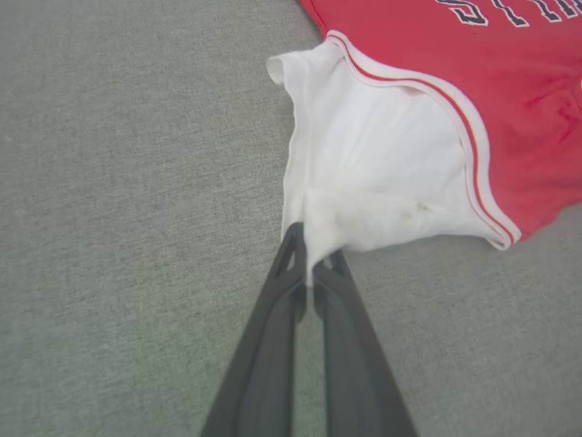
Which is nearer to us in this shot, the point at (530, 375) or the point at (96, 34)? Use a full sentence. Looking at the point at (530, 375) and the point at (96, 34), the camera sits closer to the point at (530, 375).
In this image, which is closer: the point at (171, 22) or the garment @ (519, 110)? Use a full sentence. Between the point at (171, 22) and the garment @ (519, 110), the one that comes first in depth is the garment @ (519, 110).
For my depth test, please say which of the point at (28, 20) and the point at (362, 54) is the farther object. Use a full sentence. Comparing how far the point at (28, 20) and the point at (362, 54) are from the camera, the farther is the point at (28, 20).
How far away from the viewer does the point at (180, 52) sit in cm? Answer in a sentence. The distance between the camera and the point at (180, 52) comes out to 20.1 centimetres.
Tell me how far it is between the garment @ (519, 110) and the point at (180, 52). Measure in cm. Use a full sentence. Going straight from the garment @ (519, 110) to the point at (180, 52) covers 21.5 centimetres.
How far does the point at (324, 155) lie from the point of view of this shot in cm? Use a full sentence. Measured from the camera, the point at (324, 155) is 14.8 centimetres away.
